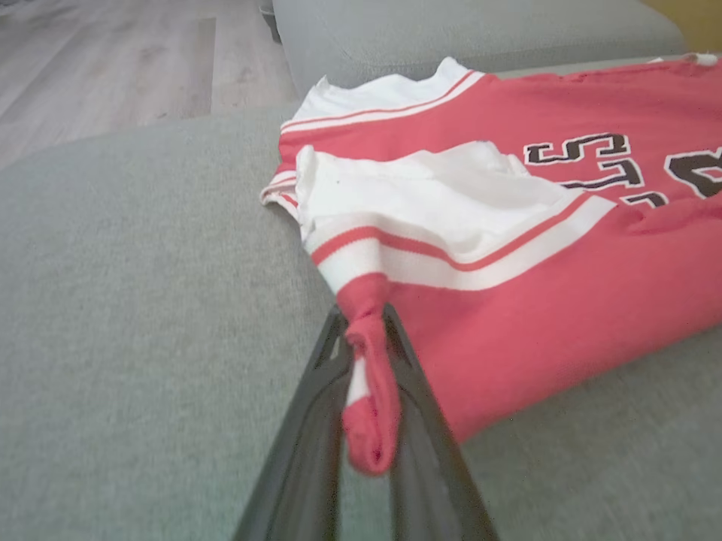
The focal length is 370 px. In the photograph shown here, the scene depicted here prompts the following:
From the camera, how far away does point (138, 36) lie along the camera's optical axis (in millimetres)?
1703

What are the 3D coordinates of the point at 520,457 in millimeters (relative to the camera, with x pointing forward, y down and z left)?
(114, 60, -51)

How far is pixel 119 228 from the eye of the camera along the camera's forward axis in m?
0.20

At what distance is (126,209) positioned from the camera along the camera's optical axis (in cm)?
21.6

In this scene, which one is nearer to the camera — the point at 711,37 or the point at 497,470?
the point at 497,470

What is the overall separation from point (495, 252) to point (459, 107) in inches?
4.98

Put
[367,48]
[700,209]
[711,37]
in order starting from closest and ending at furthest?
[700,209]
[367,48]
[711,37]

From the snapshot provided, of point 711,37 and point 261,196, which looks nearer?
point 261,196

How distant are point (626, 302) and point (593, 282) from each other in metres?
0.01

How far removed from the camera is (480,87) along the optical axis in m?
0.24

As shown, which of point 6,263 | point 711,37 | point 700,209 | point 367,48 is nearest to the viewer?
point 700,209

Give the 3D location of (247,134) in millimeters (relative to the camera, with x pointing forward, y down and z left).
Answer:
(272, -100, 83)

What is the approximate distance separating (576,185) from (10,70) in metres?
2.24

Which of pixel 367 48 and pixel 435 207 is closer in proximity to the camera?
pixel 435 207

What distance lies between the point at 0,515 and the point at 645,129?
34.1 centimetres

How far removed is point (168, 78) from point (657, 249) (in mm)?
1599

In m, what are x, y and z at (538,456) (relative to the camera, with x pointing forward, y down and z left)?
(0.114, 0.060, -0.057)

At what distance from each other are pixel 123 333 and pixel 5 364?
5.3 centimetres

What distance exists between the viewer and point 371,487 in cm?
11.2

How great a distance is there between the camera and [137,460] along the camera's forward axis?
12.0cm

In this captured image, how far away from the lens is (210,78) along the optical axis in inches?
51.72

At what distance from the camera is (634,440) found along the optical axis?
0.12m

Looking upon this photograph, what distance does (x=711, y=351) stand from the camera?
0.13 m
